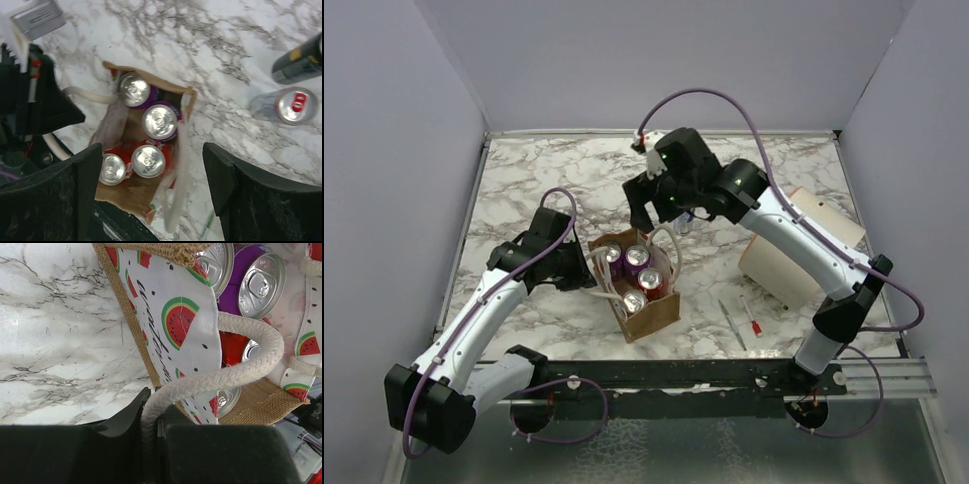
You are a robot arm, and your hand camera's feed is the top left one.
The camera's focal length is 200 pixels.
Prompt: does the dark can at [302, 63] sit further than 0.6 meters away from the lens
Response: No

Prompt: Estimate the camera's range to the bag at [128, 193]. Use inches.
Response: Maybe 13.7 inches.

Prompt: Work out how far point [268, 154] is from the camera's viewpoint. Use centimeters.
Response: It's 39.6 centimeters away.

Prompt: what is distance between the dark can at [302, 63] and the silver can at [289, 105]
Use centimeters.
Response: My estimate is 7.5 centimeters.

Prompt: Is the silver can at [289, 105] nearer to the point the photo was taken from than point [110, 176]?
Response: Yes

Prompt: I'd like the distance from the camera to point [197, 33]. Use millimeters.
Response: Roughly 402 millimeters from the viewpoint.

